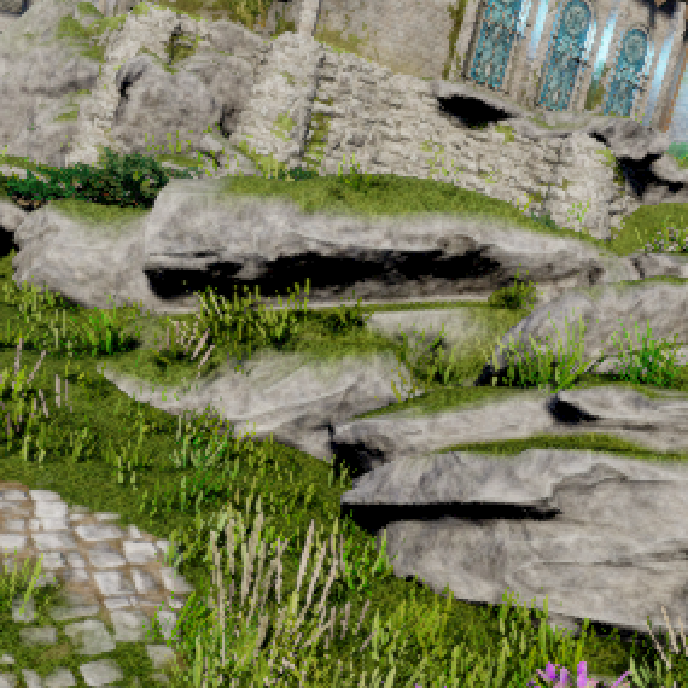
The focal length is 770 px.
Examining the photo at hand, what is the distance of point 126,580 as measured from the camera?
6.69 metres

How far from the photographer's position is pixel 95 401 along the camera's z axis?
10052 mm

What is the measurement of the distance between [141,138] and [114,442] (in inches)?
533

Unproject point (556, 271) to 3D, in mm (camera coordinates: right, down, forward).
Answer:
(3291, -1123, 11552)

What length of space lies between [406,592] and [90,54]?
74.6ft

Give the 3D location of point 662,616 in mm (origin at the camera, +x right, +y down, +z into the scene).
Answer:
(2755, 2333, 6501)

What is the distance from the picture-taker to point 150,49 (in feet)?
69.9

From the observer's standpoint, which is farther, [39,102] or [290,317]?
[39,102]

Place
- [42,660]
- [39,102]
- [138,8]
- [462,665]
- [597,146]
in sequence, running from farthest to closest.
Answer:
[39,102] → [138,8] → [597,146] → [462,665] → [42,660]

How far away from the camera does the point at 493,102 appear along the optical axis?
2137 centimetres

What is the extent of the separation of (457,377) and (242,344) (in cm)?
317

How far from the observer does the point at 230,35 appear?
73.5 feet

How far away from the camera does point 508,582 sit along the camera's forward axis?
276 inches

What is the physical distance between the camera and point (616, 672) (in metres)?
6.41

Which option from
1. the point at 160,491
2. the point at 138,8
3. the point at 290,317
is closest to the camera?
the point at 160,491

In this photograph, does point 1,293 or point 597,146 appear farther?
point 597,146

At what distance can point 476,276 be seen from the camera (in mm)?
11676

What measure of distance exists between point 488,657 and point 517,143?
17977 mm

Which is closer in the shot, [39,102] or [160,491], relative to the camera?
[160,491]

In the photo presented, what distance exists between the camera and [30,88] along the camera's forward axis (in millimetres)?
25033

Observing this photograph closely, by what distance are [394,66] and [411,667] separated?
1965cm

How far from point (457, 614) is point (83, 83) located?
2237 cm

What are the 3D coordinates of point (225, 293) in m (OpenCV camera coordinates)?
(-1.79, -0.81, 12.25)
